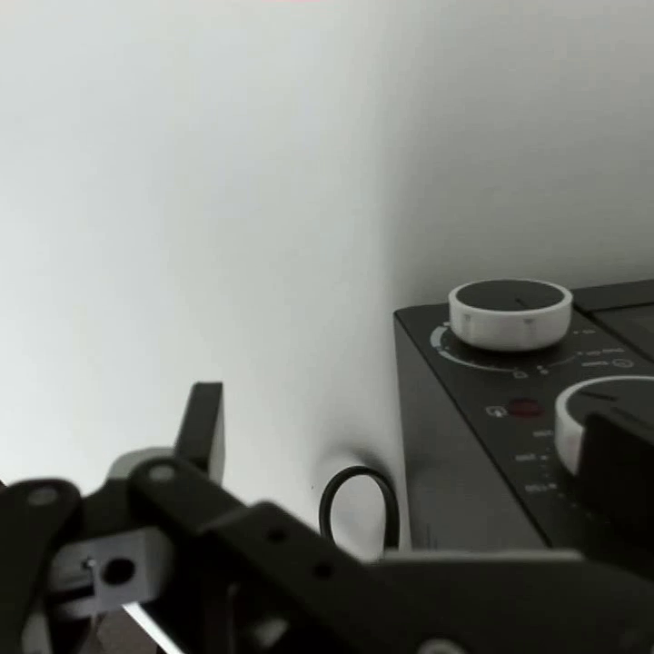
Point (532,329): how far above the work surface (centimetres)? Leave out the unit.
9.3

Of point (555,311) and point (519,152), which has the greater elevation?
point (555,311)

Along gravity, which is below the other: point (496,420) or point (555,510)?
point (496,420)

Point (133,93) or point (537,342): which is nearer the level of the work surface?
point (133,93)

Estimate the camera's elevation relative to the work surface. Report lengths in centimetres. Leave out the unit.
30.3

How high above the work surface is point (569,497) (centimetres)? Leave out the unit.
16.5

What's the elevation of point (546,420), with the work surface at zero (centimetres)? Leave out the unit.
13.0

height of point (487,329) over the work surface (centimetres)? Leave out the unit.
8.8

